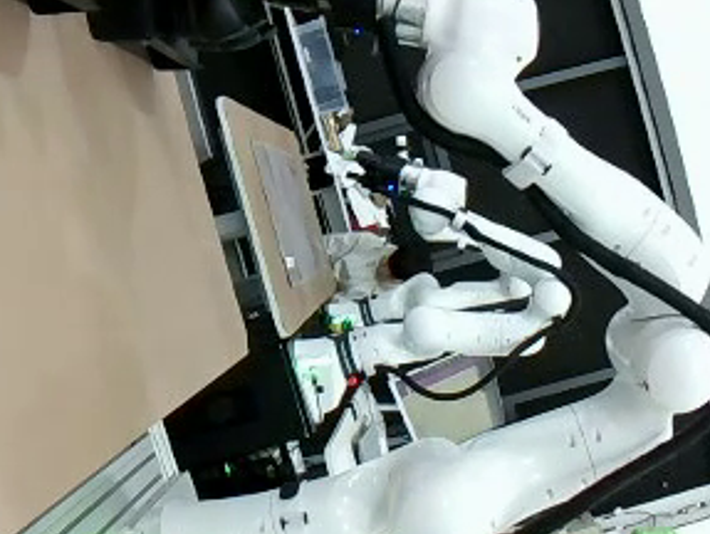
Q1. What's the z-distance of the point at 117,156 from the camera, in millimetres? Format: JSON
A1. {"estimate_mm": 916}

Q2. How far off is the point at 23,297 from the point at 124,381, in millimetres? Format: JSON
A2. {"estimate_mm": 168}

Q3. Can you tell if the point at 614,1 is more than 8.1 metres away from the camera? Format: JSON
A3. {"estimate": false}

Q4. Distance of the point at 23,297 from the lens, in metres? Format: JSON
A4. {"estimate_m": 0.624}

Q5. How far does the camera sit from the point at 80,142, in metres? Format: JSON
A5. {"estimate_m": 0.818}

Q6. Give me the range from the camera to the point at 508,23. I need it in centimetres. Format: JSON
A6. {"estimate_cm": 94.7}

